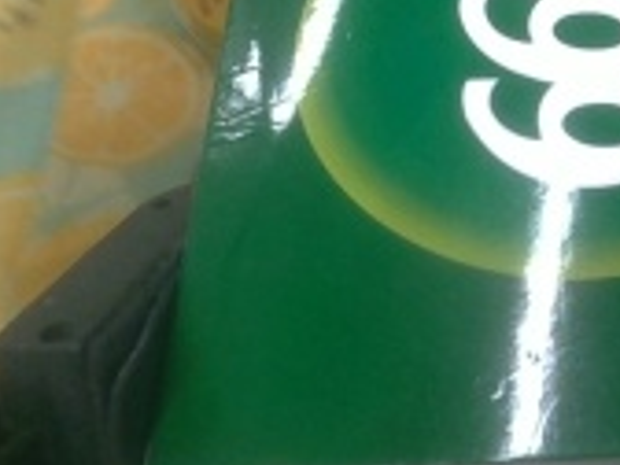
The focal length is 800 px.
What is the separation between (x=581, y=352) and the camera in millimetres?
61

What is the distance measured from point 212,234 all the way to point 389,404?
0.022 metres

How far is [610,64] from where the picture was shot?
71mm

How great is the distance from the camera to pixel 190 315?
72 mm

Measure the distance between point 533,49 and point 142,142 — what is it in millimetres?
176

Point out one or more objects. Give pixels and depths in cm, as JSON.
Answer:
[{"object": "glossy green cardboard box", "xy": [584, 153], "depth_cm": 6.8}]

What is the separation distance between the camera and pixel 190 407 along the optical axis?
0.068 m

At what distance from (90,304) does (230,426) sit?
17 mm

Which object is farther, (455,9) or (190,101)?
(190,101)

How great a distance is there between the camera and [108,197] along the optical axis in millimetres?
233

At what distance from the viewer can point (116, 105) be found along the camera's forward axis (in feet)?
0.783

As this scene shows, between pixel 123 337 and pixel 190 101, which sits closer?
pixel 123 337

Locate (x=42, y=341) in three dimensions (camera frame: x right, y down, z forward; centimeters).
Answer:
(-2.1, 0.8, 7.0)

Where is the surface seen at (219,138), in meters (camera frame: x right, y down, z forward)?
(-0.008, -0.009, 0.077)

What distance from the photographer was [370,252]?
0.069 meters

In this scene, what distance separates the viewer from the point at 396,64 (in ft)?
0.246
